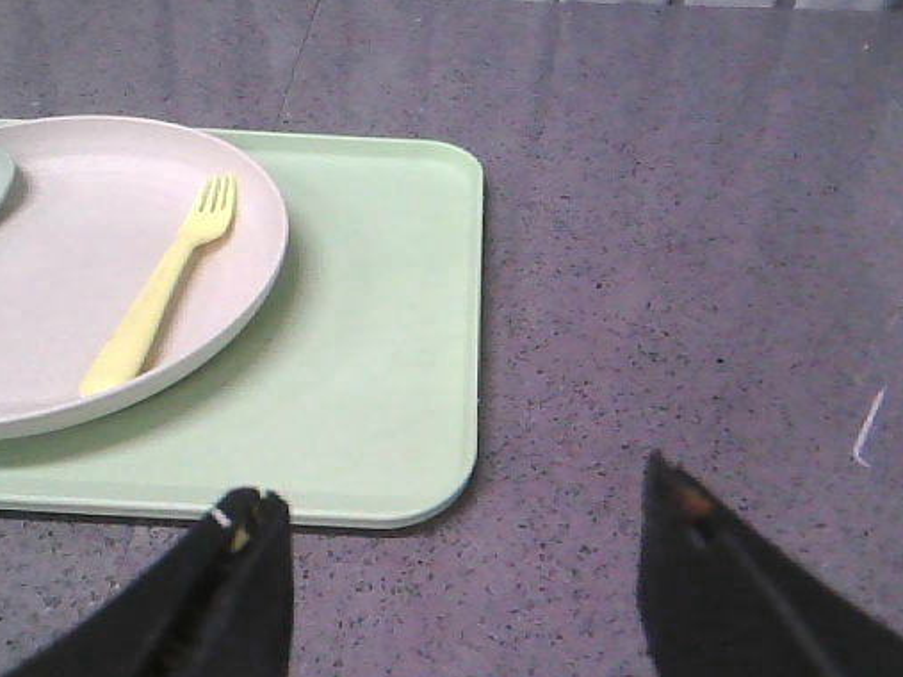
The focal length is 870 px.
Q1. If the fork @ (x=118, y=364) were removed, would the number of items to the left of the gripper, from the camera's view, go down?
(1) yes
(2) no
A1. (1) yes

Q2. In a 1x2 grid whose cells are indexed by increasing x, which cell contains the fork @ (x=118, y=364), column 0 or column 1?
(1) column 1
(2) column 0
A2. (2) column 0

